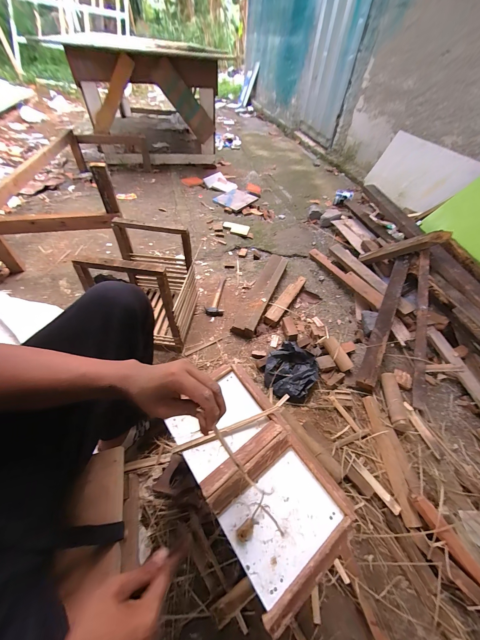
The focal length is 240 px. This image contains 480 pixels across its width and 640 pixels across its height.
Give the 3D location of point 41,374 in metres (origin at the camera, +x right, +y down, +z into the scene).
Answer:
(-0.259, 0.071, 0.311)

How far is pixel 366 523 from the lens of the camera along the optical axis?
63.0 centimetres

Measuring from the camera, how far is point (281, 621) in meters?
0.338

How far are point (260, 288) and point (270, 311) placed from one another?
149 millimetres

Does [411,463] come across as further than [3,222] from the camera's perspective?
No

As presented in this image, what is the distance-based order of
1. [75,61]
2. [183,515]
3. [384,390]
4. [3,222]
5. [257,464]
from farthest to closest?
1. [75,61]
2. [3,222]
3. [384,390]
4. [183,515]
5. [257,464]

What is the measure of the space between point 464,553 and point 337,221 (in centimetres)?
168.4

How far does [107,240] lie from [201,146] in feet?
4.960

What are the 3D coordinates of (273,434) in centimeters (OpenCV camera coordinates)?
(6.5, 21.9, 45.5)

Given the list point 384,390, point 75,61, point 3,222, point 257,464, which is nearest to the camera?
point 257,464

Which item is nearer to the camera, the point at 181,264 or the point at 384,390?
the point at 384,390

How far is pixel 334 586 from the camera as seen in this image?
56.0 cm

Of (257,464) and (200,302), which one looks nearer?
(257,464)

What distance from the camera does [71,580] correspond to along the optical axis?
365 mm

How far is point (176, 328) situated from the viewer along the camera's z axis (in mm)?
841

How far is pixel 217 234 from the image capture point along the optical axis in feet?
4.964

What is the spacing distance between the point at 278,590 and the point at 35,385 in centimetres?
45.3

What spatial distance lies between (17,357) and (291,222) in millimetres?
1725

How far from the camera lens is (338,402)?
2.713ft

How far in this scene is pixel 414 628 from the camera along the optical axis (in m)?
0.516

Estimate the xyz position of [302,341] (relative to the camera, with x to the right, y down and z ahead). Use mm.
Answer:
(253, 86, 968)

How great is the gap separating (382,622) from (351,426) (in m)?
0.410

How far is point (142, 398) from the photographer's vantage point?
299 mm
